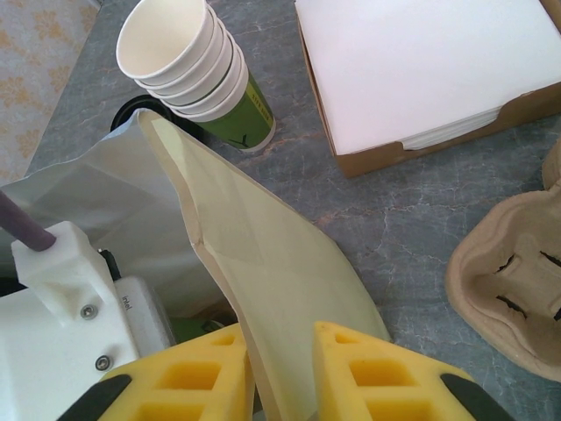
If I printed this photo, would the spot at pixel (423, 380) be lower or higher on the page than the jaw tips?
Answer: Lower.
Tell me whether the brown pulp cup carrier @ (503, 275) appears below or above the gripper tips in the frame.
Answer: Above.
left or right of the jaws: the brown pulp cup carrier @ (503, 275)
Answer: Right.
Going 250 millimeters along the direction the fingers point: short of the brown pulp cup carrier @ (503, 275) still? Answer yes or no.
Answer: No.
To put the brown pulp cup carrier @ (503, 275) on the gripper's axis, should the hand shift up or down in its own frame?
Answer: Down.
